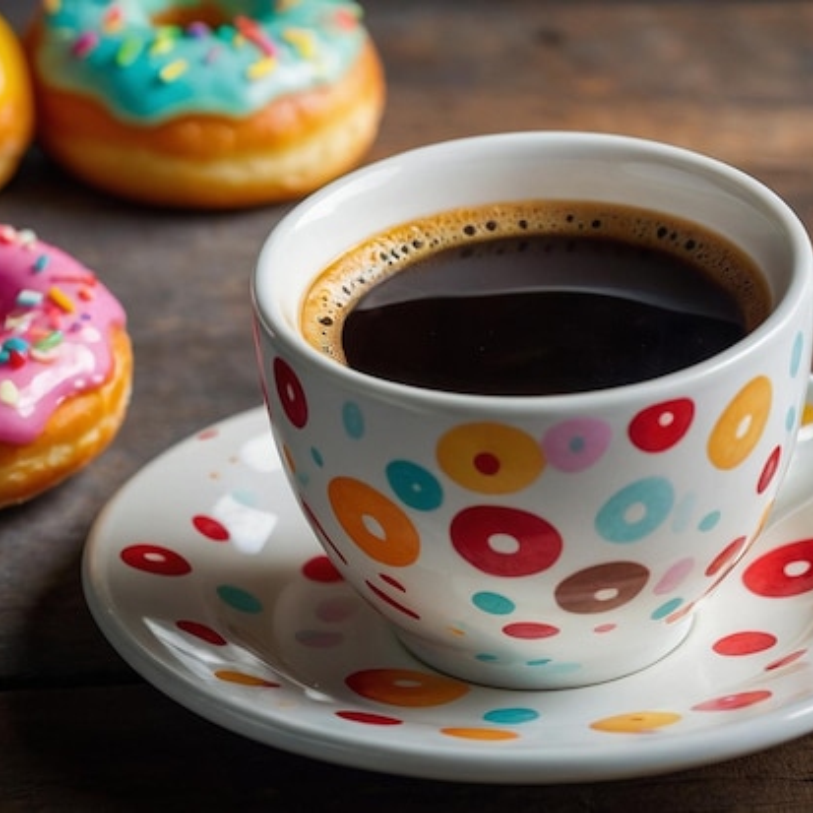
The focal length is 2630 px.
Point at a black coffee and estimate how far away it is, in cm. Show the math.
Pixel: (536, 300)
Endpoints: (304, 312), (764, 288)
Size in pixels = √((764 - 304)² + (312 - 288)²) = 461 px
Actual size ≈ 7.8 cm
Distance from the camera = focal length × actual size / size in pixels = 2630 × 7.8 / 461 = 44.5 cm
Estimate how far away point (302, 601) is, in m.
0.461
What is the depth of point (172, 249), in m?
0.655
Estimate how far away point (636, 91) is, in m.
0.725
